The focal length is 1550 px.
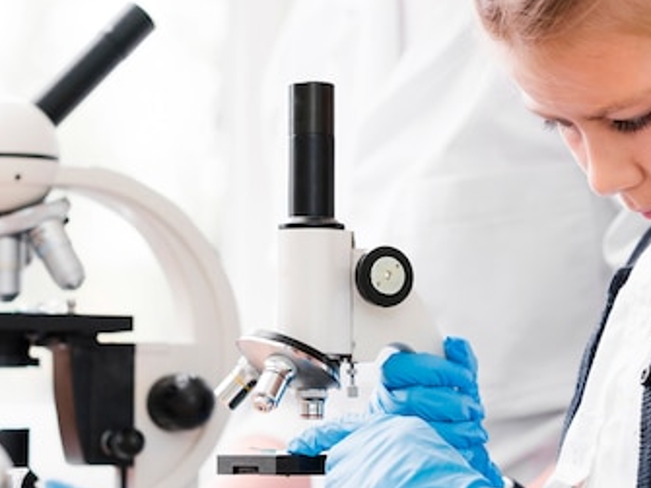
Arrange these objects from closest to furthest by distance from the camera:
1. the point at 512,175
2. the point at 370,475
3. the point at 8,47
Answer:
1. the point at 370,475
2. the point at 512,175
3. the point at 8,47

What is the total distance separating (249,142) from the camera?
326 centimetres

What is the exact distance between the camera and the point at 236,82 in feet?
10.8

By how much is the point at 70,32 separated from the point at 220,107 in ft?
1.15

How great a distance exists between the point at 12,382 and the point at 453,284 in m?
1.48

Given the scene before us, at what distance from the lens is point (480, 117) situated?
6.40 feet

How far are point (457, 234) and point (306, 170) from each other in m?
0.77

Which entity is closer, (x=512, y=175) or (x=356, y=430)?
(x=356, y=430)

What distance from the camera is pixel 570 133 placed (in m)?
1.13

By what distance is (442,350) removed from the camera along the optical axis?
127cm

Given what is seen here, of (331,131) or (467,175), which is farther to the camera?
(467,175)

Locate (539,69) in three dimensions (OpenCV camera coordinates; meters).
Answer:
(0.15, -0.12, 1.09)

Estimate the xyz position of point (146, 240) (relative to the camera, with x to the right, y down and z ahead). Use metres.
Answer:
(-0.20, 0.00, 1.70)

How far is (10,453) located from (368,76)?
0.94 metres

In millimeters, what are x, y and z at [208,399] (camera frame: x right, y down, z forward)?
(-121, 162, 1620)

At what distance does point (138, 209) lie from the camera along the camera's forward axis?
166cm

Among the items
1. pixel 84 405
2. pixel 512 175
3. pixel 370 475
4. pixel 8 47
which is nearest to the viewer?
pixel 370 475

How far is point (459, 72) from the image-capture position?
203 cm

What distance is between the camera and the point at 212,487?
2.02 meters

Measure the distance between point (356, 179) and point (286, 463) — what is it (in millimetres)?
991

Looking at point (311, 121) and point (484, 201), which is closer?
point (311, 121)

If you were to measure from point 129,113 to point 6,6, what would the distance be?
33 centimetres

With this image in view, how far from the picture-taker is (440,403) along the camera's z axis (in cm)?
124
